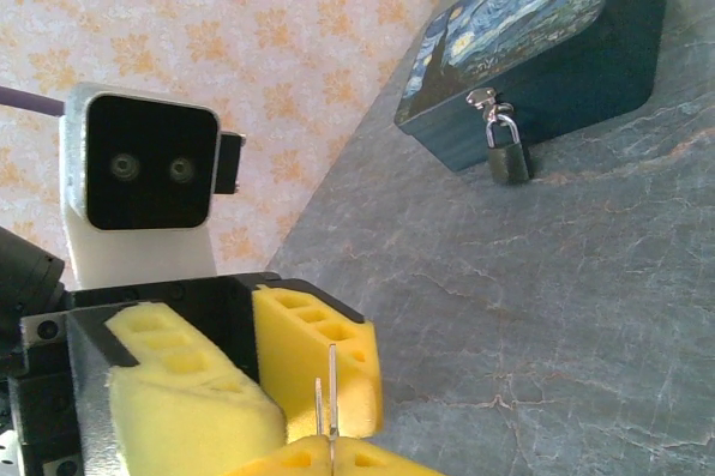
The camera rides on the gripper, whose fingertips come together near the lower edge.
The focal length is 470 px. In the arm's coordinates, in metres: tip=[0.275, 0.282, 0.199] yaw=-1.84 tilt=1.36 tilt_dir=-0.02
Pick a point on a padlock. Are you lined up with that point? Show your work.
Padlock: pixel (508, 161)
Spot straight below the gripper: below the picture
Error right in the picture ≈ 0.020 m
Error up in the picture ≈ 0.268 m
Picture right, in the arm's axes = (cos(yaw), sin(yaw)) = (cos(-1.84), sin(-1.84)) = (-0.266, -0.964)
Picture up, in the arm's axes = (-sin(yaw), cos(yaw)) = (0.964, -0.266)
Move = error right × picture right + error up × picture up = 0.020 × (-0.266, -0.964) + 0.268 × (0.964, -0.266) = (0.253, -0.091) m
Target = tip + move = (0.275, 0.282) + (0.253, -0.091) = (0.528, 0.191) m
Distance to move = √(0.253² + (-0.091)²) = 0.269 m
Lined up (within 0.02 m)? 0.269 ≥ 0.02, so no
